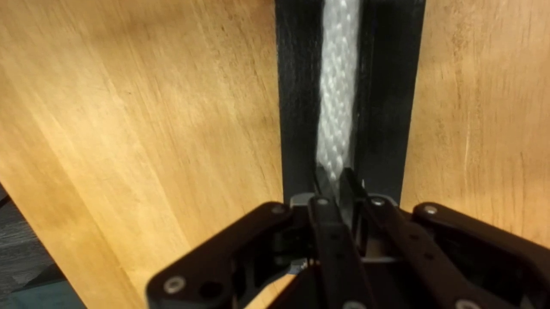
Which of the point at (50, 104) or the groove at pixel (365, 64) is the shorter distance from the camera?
the groove at pixel (365, 64)
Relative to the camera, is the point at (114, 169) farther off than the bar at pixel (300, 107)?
yes
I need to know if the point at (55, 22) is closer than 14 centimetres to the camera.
no
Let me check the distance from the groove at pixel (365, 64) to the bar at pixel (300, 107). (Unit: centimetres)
approx. 3.7 centimetres
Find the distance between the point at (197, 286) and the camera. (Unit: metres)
approx. 0.083 metres
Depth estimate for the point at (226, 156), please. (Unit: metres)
approx. 0.246 metres
